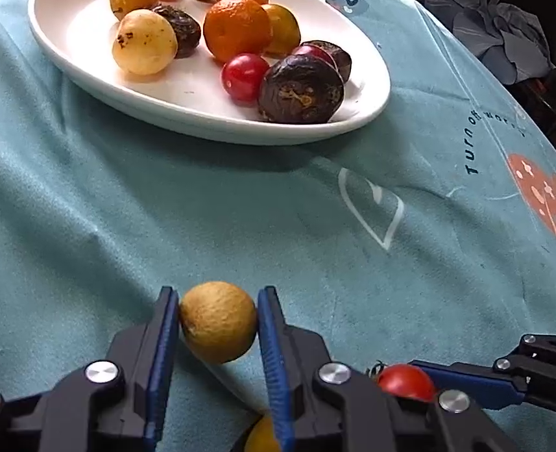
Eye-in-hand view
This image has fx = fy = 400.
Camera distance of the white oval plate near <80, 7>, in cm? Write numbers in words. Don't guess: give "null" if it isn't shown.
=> Twenty-two centimetres.
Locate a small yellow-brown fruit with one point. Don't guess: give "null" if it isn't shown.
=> <218, 322>
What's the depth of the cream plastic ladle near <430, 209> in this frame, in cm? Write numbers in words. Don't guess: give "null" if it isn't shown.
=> null
